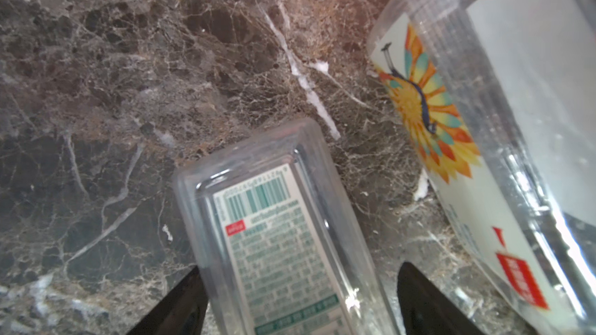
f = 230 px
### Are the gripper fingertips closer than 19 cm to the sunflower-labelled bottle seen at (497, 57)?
Yes

